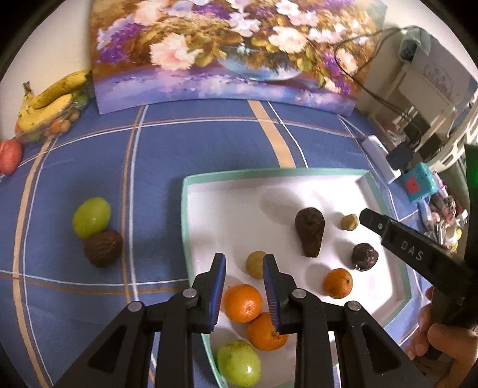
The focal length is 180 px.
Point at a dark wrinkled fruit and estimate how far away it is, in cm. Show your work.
Pixel: (309, 220)
Edges: (309, 207), (309, 257)
Size in pixels = 257 − 207 = 50 px
Real size ≈ 5.4 cm
Depth = focal length × real size ÷ size in pixels = 180 × 5.4 ÷ 50 = 19.4 cm
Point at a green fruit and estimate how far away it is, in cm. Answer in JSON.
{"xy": [238, 360], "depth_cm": 11.0}
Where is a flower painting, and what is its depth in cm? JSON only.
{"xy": [311, 66], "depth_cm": 26.8}
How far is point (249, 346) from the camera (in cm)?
12.4
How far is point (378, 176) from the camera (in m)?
0.306
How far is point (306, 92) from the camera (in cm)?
31.9
